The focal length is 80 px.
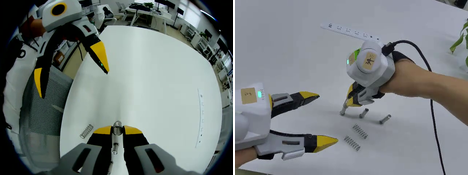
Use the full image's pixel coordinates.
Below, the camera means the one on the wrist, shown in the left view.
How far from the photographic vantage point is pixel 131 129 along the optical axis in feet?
0.296

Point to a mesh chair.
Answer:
[44,120]

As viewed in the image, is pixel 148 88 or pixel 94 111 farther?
pixel 148 88

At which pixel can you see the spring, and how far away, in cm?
(116, 128), 10.5 cm

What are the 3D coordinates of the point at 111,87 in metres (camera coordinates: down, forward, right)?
(-0.010, 0.244, -0.019)

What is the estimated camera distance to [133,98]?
22.7cm

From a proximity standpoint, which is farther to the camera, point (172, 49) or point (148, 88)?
point (172, 49)

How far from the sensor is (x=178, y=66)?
0.272 meters

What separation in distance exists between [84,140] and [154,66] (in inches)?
14.25

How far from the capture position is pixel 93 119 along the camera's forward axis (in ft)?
0.678

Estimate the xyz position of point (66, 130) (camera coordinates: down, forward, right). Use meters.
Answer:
(0.135, 0.191, -0.174)

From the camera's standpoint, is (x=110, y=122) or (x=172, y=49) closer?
(x=110, y=122)

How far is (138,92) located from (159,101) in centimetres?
7.5

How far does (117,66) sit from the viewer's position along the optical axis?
0.899 ft

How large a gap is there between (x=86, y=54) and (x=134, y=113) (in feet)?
5.270

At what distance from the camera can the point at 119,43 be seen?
330 millimetres

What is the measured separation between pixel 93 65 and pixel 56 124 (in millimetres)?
286

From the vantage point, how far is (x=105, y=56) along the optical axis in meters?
0.101

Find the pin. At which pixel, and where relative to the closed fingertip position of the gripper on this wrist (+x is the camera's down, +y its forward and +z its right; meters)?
[115,146], offset (0.080, 0.027, -0.010)

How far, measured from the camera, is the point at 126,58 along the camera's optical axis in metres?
0.288
